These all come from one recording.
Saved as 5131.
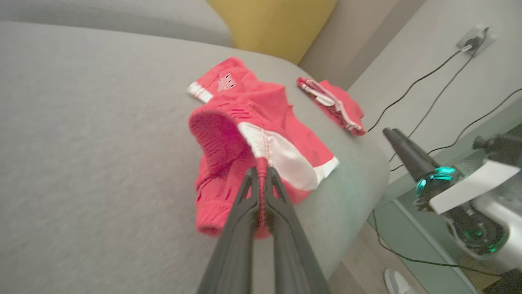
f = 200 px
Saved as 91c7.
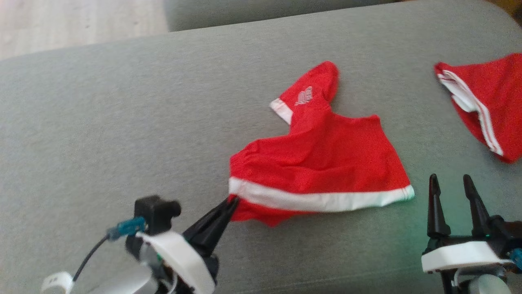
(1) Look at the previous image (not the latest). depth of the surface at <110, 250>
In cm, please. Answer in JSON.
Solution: {"answer_cm": 14.1}
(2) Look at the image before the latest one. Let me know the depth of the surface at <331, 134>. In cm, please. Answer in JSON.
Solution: {"answer_cm": 43.9}
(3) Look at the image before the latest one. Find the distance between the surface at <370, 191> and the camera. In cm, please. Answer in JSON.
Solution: {"answer_cm": 40.0}
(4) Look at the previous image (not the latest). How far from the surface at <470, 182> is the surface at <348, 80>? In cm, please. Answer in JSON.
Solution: {"answer_cm": 86.4}
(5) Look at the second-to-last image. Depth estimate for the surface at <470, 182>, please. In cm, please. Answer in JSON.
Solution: {"answer_cm": 20.0}
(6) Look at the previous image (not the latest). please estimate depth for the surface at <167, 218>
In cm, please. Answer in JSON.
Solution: {"answer_cm": 17.3}
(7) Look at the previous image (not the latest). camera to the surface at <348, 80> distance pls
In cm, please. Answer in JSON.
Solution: {"answer_cm": 94.6}
